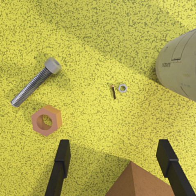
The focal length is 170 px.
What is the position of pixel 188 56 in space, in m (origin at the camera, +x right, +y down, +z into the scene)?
(0.056, -0.025, 0.102)

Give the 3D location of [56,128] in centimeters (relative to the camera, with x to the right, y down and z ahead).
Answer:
(-5.0, 3.7, 20.2)

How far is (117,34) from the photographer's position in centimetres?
19.0

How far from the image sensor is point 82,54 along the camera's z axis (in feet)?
0.652

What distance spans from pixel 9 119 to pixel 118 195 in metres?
0.170

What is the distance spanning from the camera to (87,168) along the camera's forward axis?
22.6 cm

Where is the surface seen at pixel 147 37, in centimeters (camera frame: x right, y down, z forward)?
(5.6, -6.9, 18.7)

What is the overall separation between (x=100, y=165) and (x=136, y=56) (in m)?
0.149

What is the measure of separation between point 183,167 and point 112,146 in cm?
9.2

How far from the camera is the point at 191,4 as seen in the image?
17.6 cm

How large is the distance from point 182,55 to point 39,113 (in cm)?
16.4

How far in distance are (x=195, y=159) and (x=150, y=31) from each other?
165 millimetres

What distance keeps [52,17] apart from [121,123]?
0.152 m

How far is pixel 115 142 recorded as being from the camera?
214 mm

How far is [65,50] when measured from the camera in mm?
200

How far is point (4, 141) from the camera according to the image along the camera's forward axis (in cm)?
23.4

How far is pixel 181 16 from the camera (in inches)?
7.04

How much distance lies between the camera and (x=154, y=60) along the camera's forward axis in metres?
0.190
